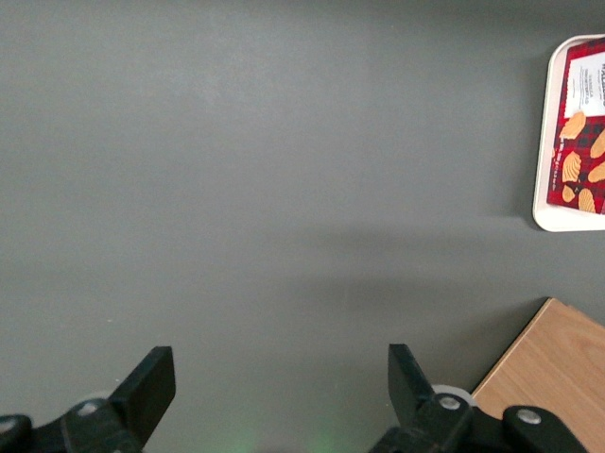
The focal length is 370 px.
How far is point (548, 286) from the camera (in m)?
0.574
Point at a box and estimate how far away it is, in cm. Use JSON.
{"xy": [585, 142], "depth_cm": 47.6}
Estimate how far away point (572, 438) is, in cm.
8.9
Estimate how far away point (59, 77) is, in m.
0.506
